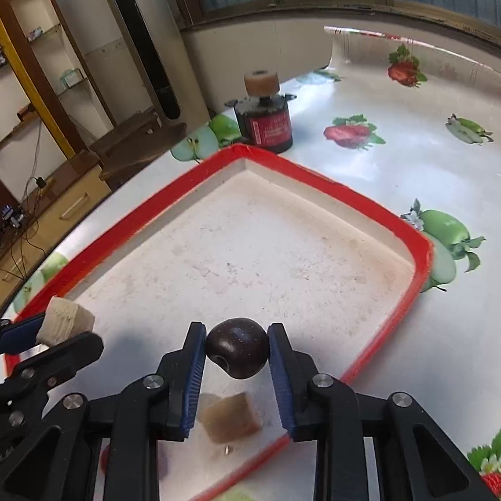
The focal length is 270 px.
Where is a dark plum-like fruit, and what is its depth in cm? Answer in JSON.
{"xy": [239, 345], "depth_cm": 11.1}
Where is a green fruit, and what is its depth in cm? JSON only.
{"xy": [440, 224], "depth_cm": 17.4}
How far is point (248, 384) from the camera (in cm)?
14.7
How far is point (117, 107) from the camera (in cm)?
162.4
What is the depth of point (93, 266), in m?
0.219
